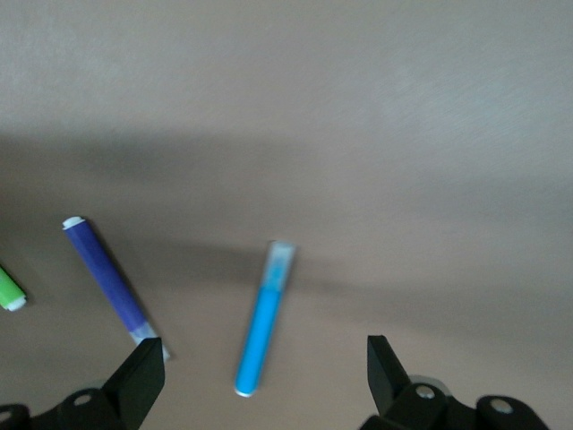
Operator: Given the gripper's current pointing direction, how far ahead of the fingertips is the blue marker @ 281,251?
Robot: ~94 millimetres
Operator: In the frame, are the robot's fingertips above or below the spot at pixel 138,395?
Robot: above
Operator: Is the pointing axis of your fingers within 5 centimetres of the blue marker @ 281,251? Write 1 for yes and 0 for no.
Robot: 1
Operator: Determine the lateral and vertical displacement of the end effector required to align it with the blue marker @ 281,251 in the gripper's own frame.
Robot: right: 7 millimetres, up: 23 millimetres
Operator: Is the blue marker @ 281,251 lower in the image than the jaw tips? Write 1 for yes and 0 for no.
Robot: 0
